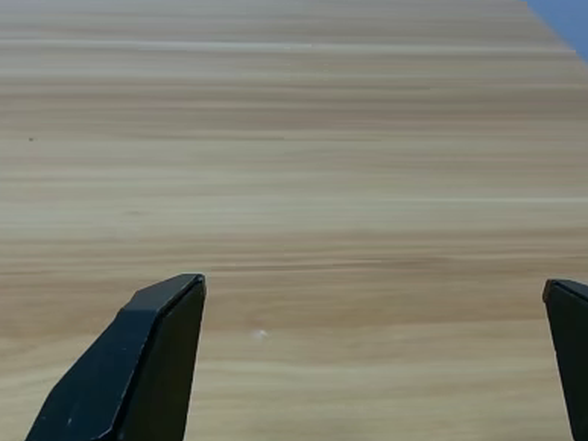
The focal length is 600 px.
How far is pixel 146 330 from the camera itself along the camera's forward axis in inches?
3.79

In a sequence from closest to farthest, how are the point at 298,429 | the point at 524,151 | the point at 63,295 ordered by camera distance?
the point at 298,429 → the point at 63,295 → the point at 524,151

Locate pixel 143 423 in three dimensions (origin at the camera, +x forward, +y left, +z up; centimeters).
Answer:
(8.6, 2.2, -3.0)

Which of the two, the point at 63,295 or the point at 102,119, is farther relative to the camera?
the point at 102,119

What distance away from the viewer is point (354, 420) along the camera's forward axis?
19.6 centimetres

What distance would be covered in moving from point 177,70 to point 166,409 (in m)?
0.346

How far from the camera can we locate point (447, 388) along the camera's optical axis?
0.670 feet

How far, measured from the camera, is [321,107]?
382mm

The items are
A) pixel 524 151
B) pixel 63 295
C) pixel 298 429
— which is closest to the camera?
pixel 298 429

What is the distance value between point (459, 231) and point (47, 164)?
21.5cm

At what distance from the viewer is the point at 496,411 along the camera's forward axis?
196mm

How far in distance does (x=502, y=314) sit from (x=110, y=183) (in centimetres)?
20.3

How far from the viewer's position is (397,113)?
0.376 meters

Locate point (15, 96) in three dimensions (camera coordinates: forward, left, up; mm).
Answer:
(377, 168, 74)

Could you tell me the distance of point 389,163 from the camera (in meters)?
0.328

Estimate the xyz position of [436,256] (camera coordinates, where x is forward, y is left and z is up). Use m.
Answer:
(0.261, -0.063, -0.016)

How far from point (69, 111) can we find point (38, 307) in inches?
6.39

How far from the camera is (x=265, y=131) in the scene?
358mm

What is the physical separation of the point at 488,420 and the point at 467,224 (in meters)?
0.111

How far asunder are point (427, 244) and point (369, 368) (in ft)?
0.258

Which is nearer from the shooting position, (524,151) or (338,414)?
(338,414)

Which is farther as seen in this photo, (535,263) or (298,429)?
(535,263)

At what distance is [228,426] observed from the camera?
0.645ft
